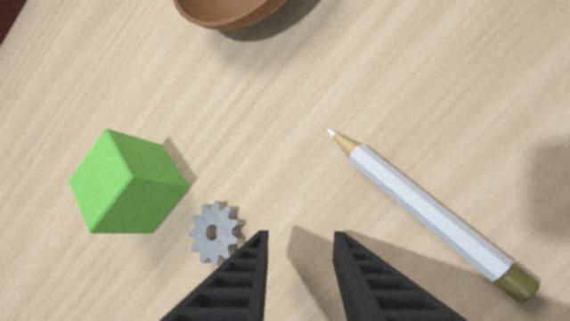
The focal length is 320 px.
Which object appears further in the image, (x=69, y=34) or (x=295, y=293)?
(x=69, y=34)

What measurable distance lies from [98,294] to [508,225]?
263 mm

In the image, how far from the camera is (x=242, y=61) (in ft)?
0.702

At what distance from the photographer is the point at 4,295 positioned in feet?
0.985

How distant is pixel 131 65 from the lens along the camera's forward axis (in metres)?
0.275

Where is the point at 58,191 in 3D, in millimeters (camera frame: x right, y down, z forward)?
(-206, 28, 291)

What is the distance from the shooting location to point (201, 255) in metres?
0.189

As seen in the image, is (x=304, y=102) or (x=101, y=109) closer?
(x=304, y=102)

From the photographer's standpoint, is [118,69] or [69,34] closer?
[118,69]

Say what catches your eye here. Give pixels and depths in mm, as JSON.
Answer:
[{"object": "block", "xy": [126, 185], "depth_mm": 178}, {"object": "gear", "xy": [207, 233], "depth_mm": 192}, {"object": "pencil", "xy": [442, 222], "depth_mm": 131}]

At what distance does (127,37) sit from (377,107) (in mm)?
238

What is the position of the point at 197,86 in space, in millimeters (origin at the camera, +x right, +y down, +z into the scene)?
(-63, -53, 230)

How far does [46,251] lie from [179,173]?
0.548 ft

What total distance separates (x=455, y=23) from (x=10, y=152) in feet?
1.433

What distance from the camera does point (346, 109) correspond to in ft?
0.562

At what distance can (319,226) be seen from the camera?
166mm

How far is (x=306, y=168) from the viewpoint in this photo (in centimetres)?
17.6

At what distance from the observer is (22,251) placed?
0.985 ft
